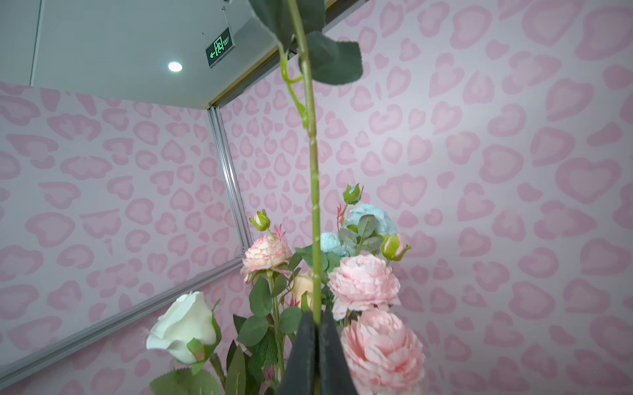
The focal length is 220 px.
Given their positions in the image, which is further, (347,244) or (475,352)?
(475,352)

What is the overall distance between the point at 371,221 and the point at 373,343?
147 mm

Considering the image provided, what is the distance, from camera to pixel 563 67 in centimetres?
38.0

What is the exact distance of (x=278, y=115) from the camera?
2.387 feet

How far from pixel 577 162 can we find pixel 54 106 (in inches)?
43.44

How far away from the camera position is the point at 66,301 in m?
0.495

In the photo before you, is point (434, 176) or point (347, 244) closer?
point (347, 244)

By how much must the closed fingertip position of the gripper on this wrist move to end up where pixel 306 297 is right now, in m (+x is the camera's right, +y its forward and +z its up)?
(-0.010, 0.208, -0.076)

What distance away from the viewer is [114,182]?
598mm

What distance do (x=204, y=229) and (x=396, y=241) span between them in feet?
2.279

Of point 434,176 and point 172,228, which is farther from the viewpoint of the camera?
point 172,228

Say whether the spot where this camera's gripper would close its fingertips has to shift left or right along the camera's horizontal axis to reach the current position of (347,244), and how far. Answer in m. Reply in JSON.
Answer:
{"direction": "right", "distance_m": 0.047}

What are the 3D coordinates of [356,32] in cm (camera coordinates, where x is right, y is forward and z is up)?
(10.8, 56.8, 40.0)

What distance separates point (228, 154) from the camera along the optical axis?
86.0cm

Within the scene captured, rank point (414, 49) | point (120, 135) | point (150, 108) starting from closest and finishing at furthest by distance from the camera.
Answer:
1. point (414, 49)
2. point (120, 135)
3. point (150, 108)

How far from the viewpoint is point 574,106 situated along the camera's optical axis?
37.8 centimetres

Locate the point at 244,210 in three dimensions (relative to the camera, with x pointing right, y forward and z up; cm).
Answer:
(-27.4, 87.1, -4.2)

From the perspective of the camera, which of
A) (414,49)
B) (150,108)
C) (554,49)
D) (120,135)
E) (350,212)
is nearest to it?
(350,212)

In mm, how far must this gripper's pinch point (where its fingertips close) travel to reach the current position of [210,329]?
169

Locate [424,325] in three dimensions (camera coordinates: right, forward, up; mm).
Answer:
(278, 562, -302)

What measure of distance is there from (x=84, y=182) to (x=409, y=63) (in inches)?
32.85

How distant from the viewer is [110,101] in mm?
619

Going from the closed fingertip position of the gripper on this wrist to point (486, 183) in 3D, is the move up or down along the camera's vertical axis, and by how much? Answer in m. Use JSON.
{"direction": "up", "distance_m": 0.080}

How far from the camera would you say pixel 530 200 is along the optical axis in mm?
424

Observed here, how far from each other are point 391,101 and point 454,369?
629mm

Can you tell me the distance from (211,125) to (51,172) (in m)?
0.451

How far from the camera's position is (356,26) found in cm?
56.5
